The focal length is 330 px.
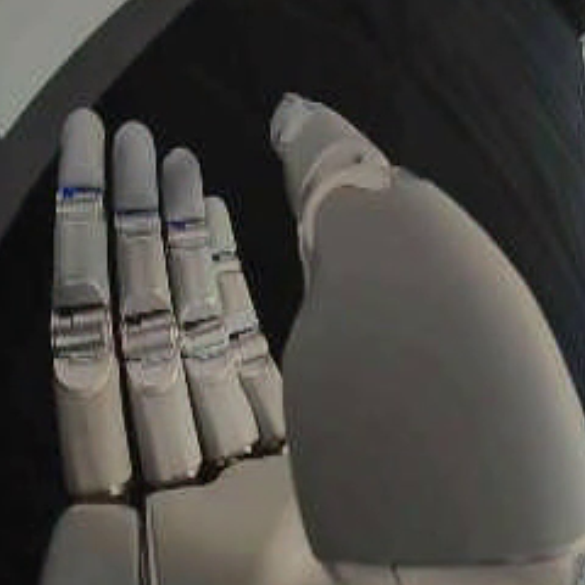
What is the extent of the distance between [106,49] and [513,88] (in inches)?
54.76

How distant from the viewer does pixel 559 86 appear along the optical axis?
126.1 cm

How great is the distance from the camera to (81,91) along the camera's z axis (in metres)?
0.238

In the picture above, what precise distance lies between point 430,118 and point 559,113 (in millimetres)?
1074

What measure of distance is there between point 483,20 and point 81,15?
58.29 inches

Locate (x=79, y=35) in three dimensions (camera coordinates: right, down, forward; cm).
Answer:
(-16.2, -14.9, 18.6)

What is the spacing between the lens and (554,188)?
1033 mm

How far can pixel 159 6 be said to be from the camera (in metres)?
0.273

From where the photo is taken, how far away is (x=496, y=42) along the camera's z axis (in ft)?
3.410

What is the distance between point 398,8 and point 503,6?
89.4 centimetres

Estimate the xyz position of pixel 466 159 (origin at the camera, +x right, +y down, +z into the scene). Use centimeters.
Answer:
(49.8, -30.1, 82.6)

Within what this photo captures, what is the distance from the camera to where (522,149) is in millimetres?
971

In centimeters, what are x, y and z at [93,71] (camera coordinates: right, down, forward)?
(-18.1, -15.4, 23.9)

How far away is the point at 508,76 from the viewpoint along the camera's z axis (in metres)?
1.026

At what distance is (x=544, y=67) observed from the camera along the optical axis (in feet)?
4.013

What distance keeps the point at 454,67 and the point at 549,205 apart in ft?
1.878

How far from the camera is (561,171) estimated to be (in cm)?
108.8

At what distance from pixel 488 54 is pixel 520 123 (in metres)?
0.246
